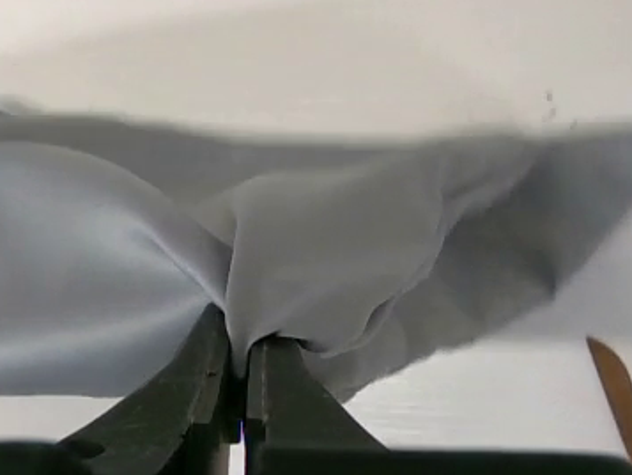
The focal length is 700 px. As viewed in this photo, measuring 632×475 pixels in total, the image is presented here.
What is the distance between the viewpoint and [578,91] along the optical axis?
16.11 inches

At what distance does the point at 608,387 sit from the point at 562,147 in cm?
13.7

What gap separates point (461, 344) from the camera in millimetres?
418

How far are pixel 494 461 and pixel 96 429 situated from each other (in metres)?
0.060

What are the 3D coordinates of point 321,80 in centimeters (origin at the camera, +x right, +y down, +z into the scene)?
(0.3, -10.3, 45.9)

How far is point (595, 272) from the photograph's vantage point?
40.1 centimetres

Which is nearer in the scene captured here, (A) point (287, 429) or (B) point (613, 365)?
(A) point (287, 429)

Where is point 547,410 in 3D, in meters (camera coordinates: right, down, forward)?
(0.132, 0.099, 0.405)

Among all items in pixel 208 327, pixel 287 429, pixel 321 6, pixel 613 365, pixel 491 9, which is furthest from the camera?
pixel 321 6

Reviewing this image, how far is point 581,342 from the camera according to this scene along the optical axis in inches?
15.81

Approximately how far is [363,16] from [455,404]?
0.251 meters

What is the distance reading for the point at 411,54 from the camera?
441 mm

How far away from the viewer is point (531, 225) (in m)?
0.408

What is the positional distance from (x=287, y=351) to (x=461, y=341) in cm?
31.9

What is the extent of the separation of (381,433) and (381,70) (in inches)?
8.99

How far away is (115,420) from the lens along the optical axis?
84 millimetres

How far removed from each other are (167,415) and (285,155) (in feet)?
1.227

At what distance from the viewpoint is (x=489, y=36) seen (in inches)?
16.81

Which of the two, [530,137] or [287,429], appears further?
[530,137]

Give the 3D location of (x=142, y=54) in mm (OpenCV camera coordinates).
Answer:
(-128, -135, 504)

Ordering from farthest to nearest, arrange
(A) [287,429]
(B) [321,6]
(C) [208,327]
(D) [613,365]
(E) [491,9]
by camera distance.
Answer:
(B) [321,6], (E) [491,9], (D) [613,365], (C) [208,327], (A) [287,429]

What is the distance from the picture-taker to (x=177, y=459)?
7.2 cm

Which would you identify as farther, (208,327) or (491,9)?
(491,9)
